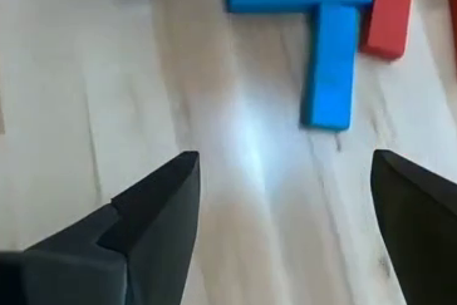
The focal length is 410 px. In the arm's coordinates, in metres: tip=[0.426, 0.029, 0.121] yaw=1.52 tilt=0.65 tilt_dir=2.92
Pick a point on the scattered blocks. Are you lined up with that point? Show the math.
Scattered blocks: pixel (333, 62)
Spot straight below the gripper: (235, 194)
Offset right in the picture ~ 0.055 m
Offset up in the picture ~ 0.076 m
Picture right, in the arm's axes = (cos(yaw), sin(yaw)) = (cos(1.52), sin(1.52)) = (0.051, 0.999)
Picture up, in the arm's axes = (-sin(yaw), cos(yaw)) = (-0.999, 0.051)
Move = offset right * picture right + offset up * picture up = 0.055 * (0.051, 0.999) + 0.076 * (-0.999, 0.051) = (-0.073, 0.059) m
Target = tip + move = (0.426, 0.029) + (-0.073, 0.059) = (0.353, 0.088) m
Length of the move = sqrt((-0.073)**2 + 0.059**2) = 0.094 m
Lined up (within 0.02 m)? 0.094 >= 0.02, so no
